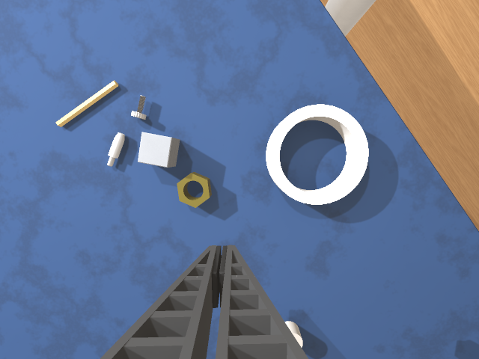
The cube right of the gripper? Return a boolean.
Answer: false
How far are you from the roll of tape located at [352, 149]? Measure from the fingertips.
Answer: approximately 18.1cm
Does the bolt lie on the left-hand or right-hand side of the gripper?
Answer: left
tcp to the driver bit along the approach axis, how far
Answer: approximately 13.4cm
Gripper-to-nut alignment offset, please.
Answer: 4.7cm to the left, then 1.5cm up
How far forward is the bolt, measured from the fingertips along where the gripper points?
Answer: approximately 13.0cm
